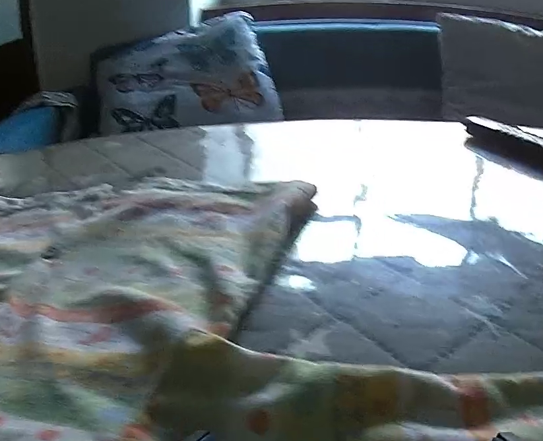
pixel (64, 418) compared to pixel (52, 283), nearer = pixel (64, 418)
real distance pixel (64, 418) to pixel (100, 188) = 264 mm
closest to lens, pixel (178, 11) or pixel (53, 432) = pixel (53, 432)
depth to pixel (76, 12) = 1932 mm
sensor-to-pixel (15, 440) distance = 159 mm
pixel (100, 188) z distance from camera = 402 mm
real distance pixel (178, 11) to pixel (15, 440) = 2007 mm
